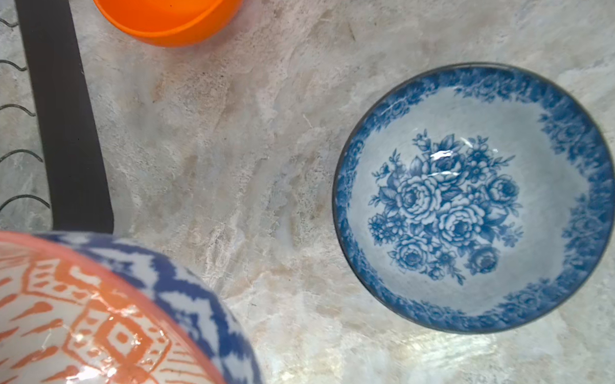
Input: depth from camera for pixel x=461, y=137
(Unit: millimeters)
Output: 211
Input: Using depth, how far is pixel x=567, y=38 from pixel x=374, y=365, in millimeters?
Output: 214
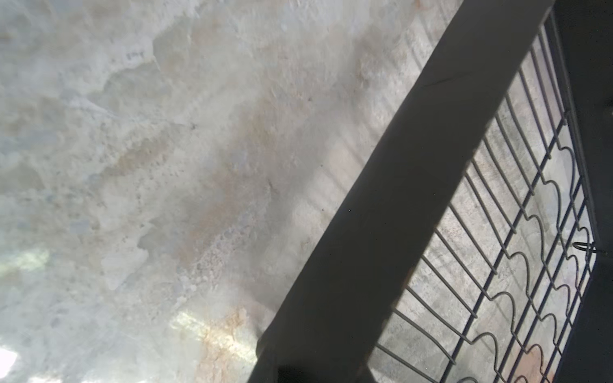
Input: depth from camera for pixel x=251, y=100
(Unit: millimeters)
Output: 122
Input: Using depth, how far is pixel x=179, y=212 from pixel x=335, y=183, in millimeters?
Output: 78
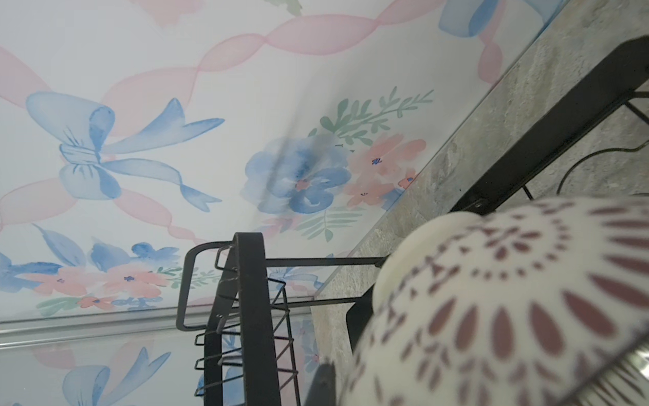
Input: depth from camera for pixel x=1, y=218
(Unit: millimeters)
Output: 406
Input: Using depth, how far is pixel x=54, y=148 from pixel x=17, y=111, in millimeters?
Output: 44
